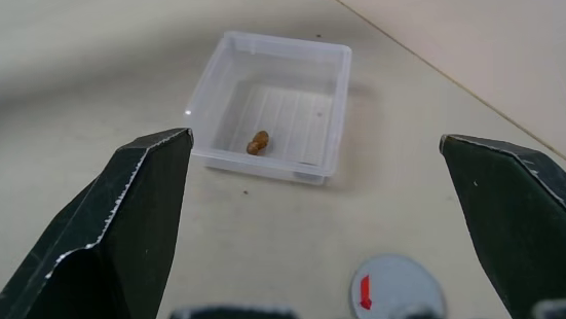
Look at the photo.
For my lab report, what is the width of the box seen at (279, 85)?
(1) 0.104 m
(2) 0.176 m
1
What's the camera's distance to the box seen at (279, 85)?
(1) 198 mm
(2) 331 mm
2
